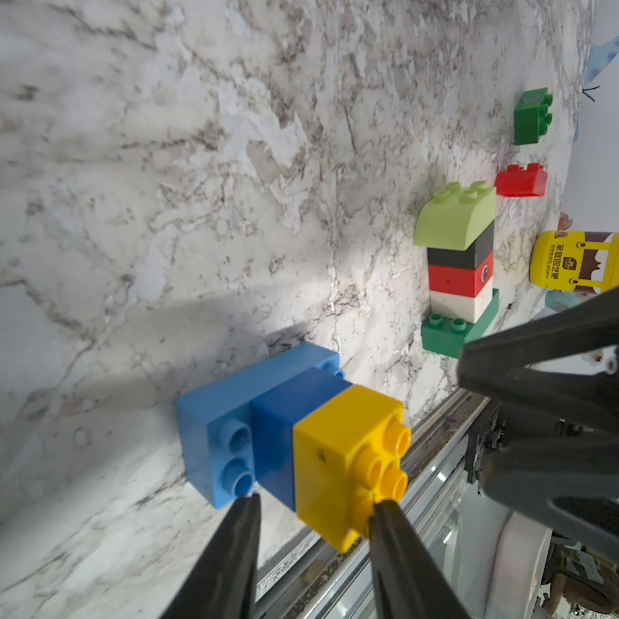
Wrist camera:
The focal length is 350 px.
the lime-topped tower at [459, 267] lateral offset from jaws (cm) = right 9.6
Aim at the lime-topped tower at [459, 267] image vertical direction = up
approach-axis distance from fingertips to the lime-topped tower at [459, 267] (cm) = 15.0
